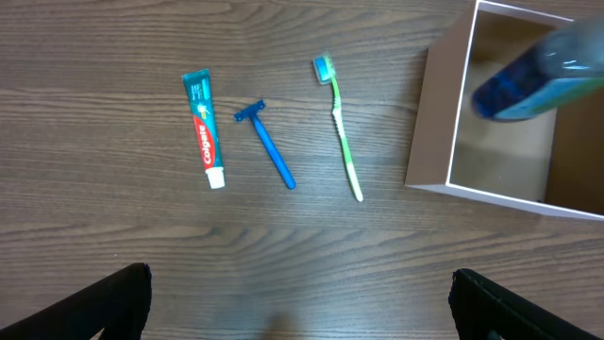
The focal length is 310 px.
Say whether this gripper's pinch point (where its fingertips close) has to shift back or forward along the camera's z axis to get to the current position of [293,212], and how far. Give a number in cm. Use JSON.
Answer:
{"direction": "forward", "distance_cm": 28.0}

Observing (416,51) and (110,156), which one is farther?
(416,51)

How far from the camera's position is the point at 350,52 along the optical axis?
0.393 metres

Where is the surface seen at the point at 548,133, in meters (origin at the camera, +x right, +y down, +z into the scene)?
(0.322, -0.048, 0.397)

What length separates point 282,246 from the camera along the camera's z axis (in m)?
0.372

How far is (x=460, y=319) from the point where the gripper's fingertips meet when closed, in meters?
0.049

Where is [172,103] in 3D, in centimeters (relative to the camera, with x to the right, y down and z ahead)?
(-16.1, -8.3, 37.8)

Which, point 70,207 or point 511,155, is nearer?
point 70,207

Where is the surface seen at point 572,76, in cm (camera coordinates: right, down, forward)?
(19.8, -6.9, 22.3)

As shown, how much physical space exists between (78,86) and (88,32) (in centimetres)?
6.9

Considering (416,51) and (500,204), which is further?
(416,51)

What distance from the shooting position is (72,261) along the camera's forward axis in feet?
1.181

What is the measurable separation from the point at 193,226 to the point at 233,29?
9.86 inches

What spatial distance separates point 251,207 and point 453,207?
0.829 ft

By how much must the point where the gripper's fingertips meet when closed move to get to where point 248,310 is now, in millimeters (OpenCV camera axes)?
(-64, 133, 270)

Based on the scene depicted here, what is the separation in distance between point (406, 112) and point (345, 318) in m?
0.266

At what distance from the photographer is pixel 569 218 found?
391 millimetres

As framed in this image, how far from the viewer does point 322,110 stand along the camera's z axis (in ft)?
1.265

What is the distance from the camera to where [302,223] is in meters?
0.375

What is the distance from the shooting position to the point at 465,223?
38.4 cm

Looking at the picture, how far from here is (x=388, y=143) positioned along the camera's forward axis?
38.7 centimetres

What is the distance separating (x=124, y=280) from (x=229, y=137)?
308 mm

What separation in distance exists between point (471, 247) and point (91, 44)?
540 millimetres

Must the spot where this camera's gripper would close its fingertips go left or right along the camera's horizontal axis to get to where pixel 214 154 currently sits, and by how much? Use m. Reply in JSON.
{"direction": "left", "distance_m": 0.101}

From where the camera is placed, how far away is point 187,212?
37.0 centimetres
